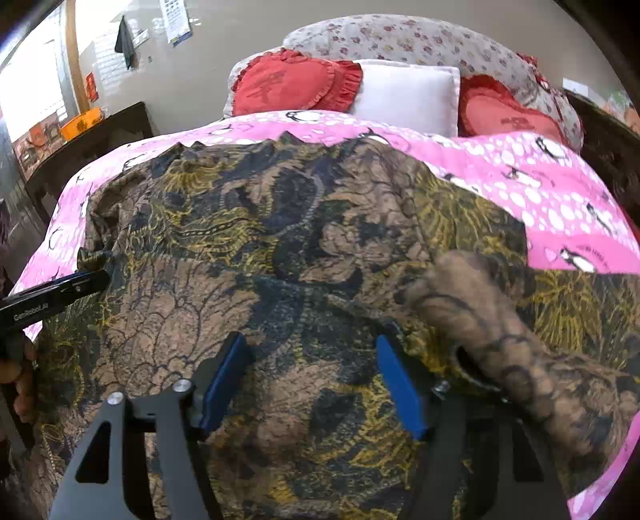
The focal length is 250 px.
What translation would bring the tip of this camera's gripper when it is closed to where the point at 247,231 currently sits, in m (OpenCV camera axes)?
(-0.039, -0.060, 0.011)

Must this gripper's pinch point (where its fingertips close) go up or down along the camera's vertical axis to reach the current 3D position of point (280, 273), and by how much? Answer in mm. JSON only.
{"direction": "up", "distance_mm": 35}

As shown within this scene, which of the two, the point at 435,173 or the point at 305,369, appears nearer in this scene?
the point at 305,369

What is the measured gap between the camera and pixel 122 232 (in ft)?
0.554

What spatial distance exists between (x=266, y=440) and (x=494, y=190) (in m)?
0.245

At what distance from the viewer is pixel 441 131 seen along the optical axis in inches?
18.82

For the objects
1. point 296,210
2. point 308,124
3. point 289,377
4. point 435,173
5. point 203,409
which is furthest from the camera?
point 308,124

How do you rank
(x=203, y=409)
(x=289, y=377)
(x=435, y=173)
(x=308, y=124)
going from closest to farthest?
(x=203, y=409)
(x=289, y=377)
(x=435, y=173)
(x=308, y=124)

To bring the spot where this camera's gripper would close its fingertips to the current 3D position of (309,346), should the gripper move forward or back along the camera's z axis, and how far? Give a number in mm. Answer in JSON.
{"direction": "back", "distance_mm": 22}

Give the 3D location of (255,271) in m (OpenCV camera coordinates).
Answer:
(-0.030, 0.000, 0.127)

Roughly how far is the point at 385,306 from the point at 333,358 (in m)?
0.034

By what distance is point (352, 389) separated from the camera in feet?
0.312

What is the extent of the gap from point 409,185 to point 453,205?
29 millimetres

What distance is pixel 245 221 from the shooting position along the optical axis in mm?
144

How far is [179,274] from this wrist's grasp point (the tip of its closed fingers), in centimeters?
8.8

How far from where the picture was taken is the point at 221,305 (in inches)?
4.75

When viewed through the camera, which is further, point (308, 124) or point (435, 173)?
point (308, 124)

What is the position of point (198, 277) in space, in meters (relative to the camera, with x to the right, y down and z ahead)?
(-0.064, 0.004, 0.130)

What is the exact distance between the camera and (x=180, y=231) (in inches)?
5.98

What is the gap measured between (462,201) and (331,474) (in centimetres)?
16.0

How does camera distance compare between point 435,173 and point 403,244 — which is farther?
point 435,173

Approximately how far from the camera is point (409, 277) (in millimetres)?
111

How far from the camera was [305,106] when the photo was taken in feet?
1.672

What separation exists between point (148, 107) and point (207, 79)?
607 mm

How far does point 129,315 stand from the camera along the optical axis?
0.421 ft

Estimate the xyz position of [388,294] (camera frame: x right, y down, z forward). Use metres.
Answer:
(0.037, 0.011, 0.112)

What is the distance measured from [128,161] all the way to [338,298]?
1.125 feet
